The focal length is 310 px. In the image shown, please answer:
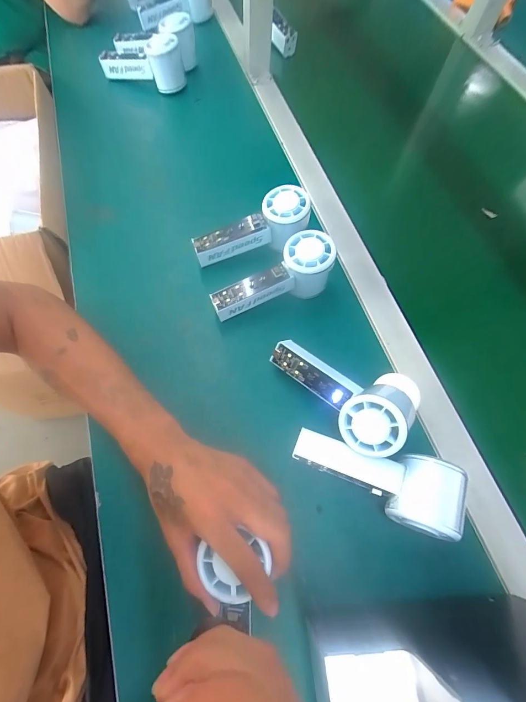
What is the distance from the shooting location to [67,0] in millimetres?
635

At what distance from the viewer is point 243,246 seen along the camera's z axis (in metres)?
0.41

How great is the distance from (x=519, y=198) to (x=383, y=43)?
75.1 centimetres

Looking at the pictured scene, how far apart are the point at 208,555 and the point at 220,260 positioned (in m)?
0.34

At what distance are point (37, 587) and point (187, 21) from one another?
862 mm

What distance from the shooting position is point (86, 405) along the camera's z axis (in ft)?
0.94

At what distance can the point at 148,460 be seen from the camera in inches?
10.35

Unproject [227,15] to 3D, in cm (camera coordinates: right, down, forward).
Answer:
(-7.9, -66.8, 69.4)

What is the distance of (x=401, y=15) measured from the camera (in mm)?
976

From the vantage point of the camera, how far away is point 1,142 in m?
0.56

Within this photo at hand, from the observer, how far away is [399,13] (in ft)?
3.26

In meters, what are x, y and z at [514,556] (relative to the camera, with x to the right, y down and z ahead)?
(0.229, 0.193, 0.286)

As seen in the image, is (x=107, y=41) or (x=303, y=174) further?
(x=107, y=41)

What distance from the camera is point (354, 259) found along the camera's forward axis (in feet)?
1.46

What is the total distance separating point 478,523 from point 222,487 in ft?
0.82

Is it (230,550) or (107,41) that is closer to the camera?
(230,550)

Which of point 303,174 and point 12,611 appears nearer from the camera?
point 12,611

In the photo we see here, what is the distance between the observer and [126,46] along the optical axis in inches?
23.73

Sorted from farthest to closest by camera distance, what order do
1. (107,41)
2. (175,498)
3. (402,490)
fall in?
1. (107,41)
2. (402,490)
3. (175,498)

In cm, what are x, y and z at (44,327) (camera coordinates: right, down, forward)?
(-22.0, -2.0, 29.7)

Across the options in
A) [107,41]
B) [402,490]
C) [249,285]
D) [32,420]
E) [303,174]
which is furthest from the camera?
[32,420]

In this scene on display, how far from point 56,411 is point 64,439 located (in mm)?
234
